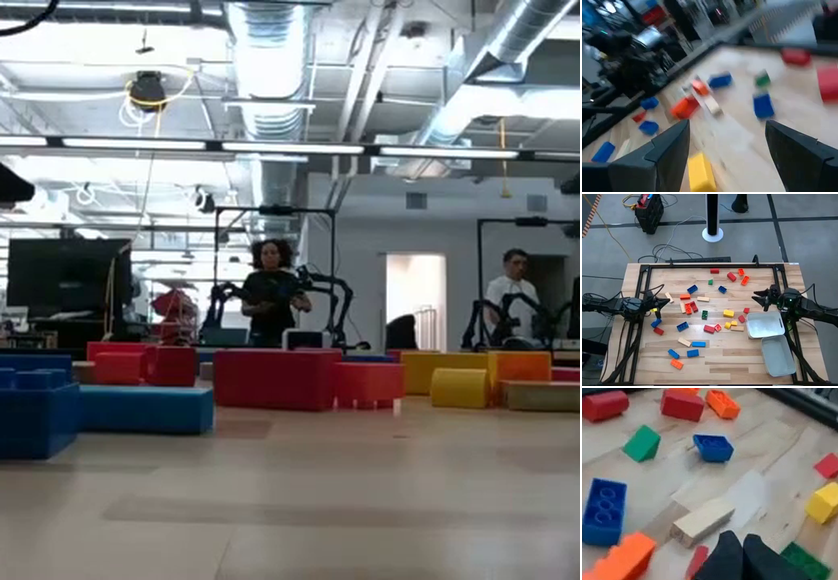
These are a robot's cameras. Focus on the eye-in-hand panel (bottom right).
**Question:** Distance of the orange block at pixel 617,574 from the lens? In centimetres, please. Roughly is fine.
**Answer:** 23

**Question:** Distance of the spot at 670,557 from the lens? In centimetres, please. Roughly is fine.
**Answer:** 30

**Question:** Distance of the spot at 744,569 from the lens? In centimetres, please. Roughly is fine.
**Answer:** 8

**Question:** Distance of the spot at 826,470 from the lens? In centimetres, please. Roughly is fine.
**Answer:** 53

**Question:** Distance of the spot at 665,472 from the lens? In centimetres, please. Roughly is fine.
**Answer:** 40

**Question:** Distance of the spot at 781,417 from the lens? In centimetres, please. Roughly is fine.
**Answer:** 67

